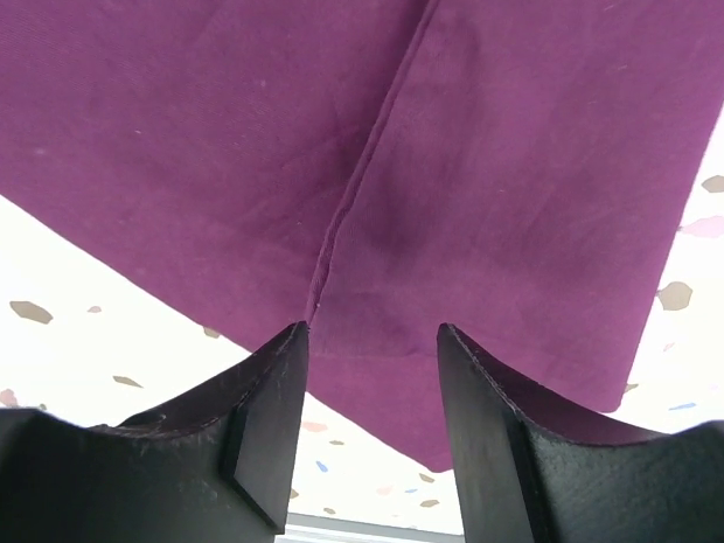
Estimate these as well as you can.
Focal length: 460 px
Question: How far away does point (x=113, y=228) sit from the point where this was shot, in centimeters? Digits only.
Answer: 18.3

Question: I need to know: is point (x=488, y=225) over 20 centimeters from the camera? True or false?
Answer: false

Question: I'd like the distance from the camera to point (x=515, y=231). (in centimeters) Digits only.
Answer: 16.8

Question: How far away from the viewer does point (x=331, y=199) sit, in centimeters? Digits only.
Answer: 16.5

